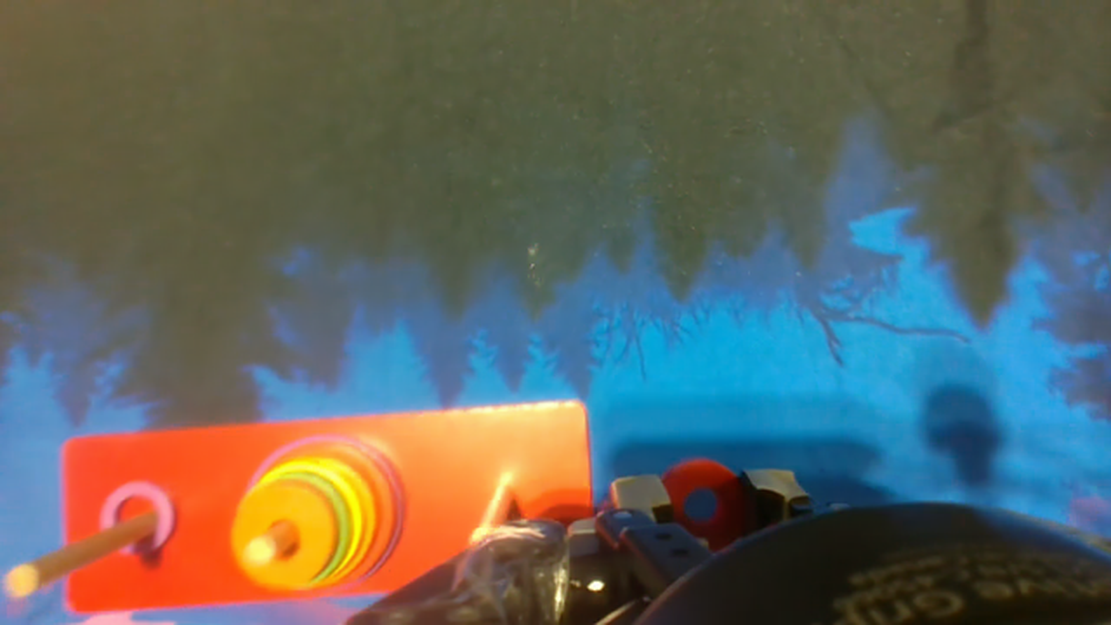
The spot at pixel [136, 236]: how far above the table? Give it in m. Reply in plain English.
Its height is 0.000 m.
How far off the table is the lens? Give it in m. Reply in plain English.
It's 0.282 m up.
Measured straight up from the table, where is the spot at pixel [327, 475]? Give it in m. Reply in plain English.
Its height is 0.039 m.
